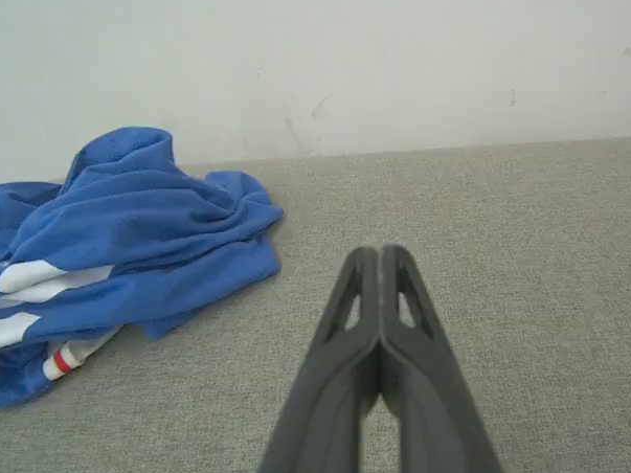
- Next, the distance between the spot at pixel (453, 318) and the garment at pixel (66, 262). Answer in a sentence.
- The distance is about 20.2 centimeters.
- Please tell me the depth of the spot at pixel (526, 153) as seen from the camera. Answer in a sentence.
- I'd estimate 43.2 centimeters.
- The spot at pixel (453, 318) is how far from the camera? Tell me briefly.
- Close to 28.4 centimeters.
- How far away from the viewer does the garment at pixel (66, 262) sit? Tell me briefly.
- Estimated at 28.2 centimeters.
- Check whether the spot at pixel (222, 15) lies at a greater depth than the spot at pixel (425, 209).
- yes
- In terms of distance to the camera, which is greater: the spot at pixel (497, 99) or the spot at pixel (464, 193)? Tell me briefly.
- The spot at pixel (497, 99), by depth.
